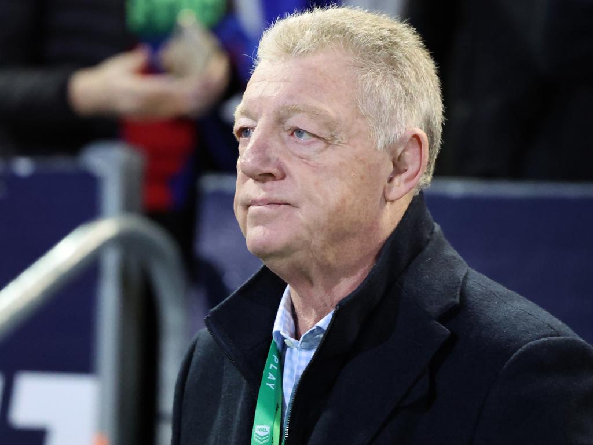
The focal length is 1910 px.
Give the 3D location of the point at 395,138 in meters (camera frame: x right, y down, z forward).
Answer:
(0.17, -0.15, 3.29)

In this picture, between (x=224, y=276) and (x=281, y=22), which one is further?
(x=224, y=276)

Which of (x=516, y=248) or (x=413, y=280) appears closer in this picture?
(x=413, y=280)

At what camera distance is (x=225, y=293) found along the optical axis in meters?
6.81

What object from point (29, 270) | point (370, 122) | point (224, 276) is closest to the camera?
point (370, 122)

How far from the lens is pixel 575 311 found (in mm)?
6105

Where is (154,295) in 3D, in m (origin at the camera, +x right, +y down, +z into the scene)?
(-0.54, 0.28, 7.25)

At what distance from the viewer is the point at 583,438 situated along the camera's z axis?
9.55 feet

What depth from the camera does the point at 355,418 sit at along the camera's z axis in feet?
10.3

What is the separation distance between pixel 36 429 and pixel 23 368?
0.30 m

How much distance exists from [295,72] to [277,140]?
12cm

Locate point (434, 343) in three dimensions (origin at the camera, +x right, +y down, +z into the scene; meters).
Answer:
(0.23, 0.20, 3.15)

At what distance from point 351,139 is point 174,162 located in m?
4.04

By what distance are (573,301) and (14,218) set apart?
2.17 m

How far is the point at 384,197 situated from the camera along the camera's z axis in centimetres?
336

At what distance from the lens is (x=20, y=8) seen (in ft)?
24.2

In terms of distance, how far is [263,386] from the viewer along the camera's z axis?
132 inches

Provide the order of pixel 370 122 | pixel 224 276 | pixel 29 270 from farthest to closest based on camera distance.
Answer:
pixel 224 276 → pixel 29 270 → pixel 370 122

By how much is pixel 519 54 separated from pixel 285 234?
3.66m

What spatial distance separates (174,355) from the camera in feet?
22.2

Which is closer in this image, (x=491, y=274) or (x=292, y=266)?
(x=292, y=266)

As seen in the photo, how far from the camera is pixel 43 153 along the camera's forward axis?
25.6ft

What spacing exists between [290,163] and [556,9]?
3.31m
